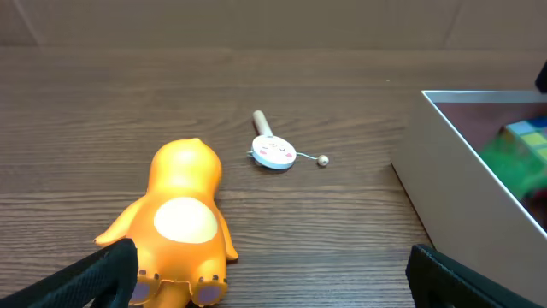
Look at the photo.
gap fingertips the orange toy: 93 mm
